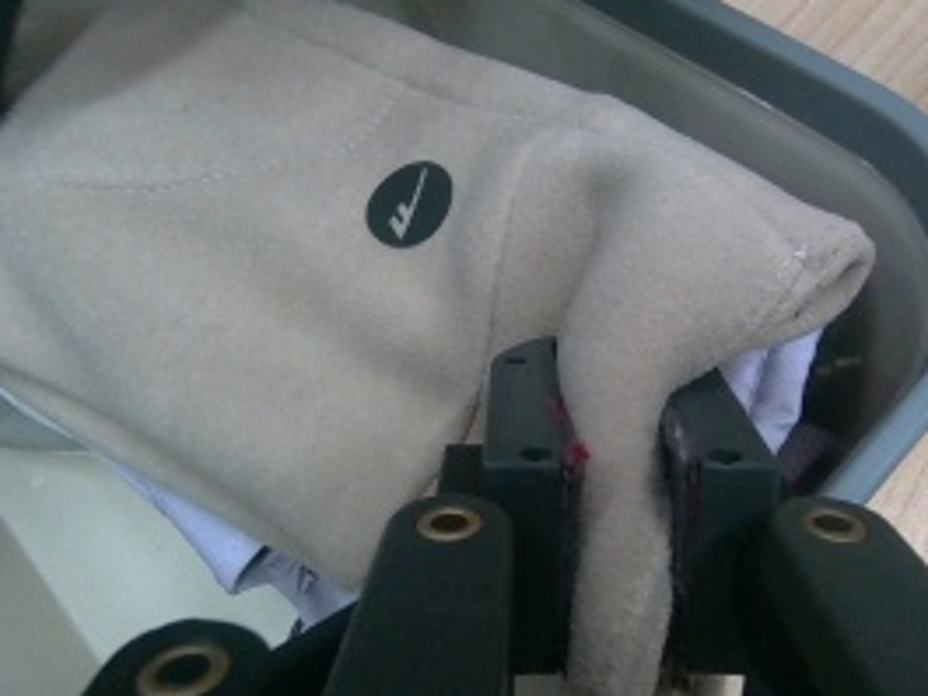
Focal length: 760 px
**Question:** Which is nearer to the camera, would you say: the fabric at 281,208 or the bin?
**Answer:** The fabric

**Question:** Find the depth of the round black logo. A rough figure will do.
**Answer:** 14 cm

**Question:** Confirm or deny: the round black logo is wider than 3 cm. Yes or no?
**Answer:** No

